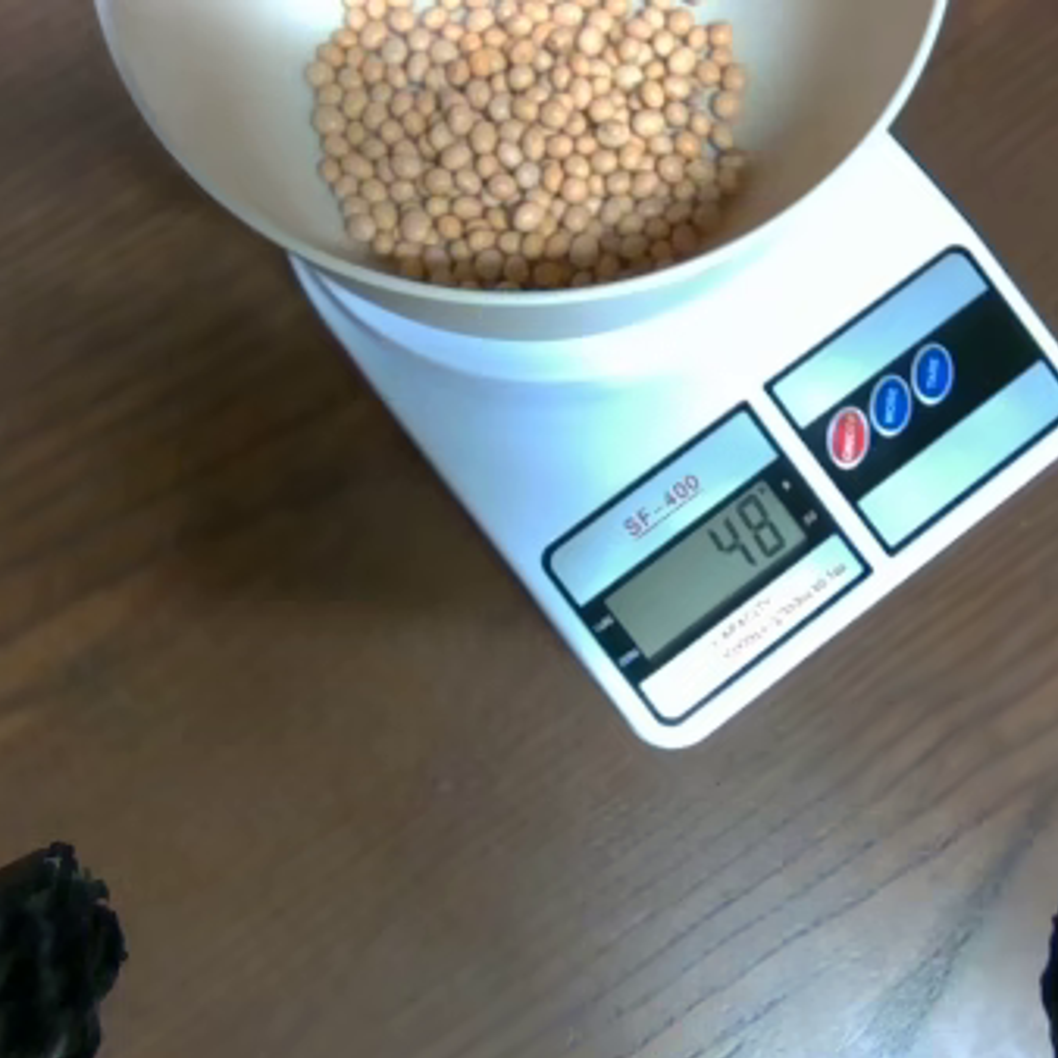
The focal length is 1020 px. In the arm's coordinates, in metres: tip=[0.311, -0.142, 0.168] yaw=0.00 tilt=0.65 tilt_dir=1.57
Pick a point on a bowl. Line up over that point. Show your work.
Bowl: pixel (211, 57)
Spot straight below the gripper: (581, 821)
Offset right in the picture ≈ -0.084 m
Offset up in the picture ≈ 0.167 m
Picture right, in the arm's axes = (cos(yaw), sin(yaw)) = (cos(0.00), sin(0.00)) = (1.000, 0.000)
Picture up, in the arm's axes = (-sin(yaw), cos(yaw)) = (0.000, 1.000)
Move = offset right * picture right + offset up * picture up = -0.084 * (1.000, 0.000) + 0.167 * (0.000, 1.000) = (-0.084, 0.167) m
New position = tip + move = (0.311, -0.142) + (-0.084, 0.167) = (0.227, 0.025) m
Distance to move = sqrt((-0.084)^2 + 0.167^2) = 0.187 m
Lined up before moving (within 0.02 m)? 0.187 >= 0.02, so no
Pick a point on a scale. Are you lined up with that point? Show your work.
Scale: pixel (746, 452)
Spot straight below the gripper: (581, 821)
Offset right in the picture ≈ 0.041 m
Offset up in the picture ≈ 0.093 m
Picture right, in the arm's axes = (cos(yaw), sin(yaw)) = (cos(0.00), sin(0.00)) = (1.000, 0.000)
Picture up, in the arm's axes = (-sin(yaw), cos(yaw)) = (0.000, 1.000)
Move = offset right * picture right + offset up * picture up = 0.041 * (1.000, 0.000) + 0.093 * (0.000, 1.000) = (0.041, 0.093) m
New position = tip + move = (0.311, -0.142) + (0.041, 0.093) = (0.352, -0.049) m
Distance to move = sqrt(0.041^2 + 0.093^2) = 0.102 m
Lined up (within 0.02 m)? 0.102 >= 0.02, so no
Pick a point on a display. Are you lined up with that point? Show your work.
Display: pixel (746, 536)
Spot straight below the gripper: (581, 821)
Offset right in the picture ≈ 0.041 m
Offset up in the picture ≈ 0.072 m
Picture right, in the arm's axes = (cos(yaw), sin(yaw)) = (cos(0.00), sin(0.00)) = (1.000, 0.000)
Picture up, in the arm's axes = (-sin(yaw), cos(yaw)) = (0.000, 1.000)
Move = offset right * picture right + offset up * picture up = 0.041 * (1.000, 0.000) + 0.072 * (0.000, 1.000) = (0.041, 0.072) m
New position = tip + move = (0.311, -0.142) + (0.041, 0.072) = (0.352, -0.070) m
Distance to move = sqrt(0.041^2 + 0.072^2) = 0.083 m
Lined up (within 0.02 m)? 0.083 >= 0.02, so no
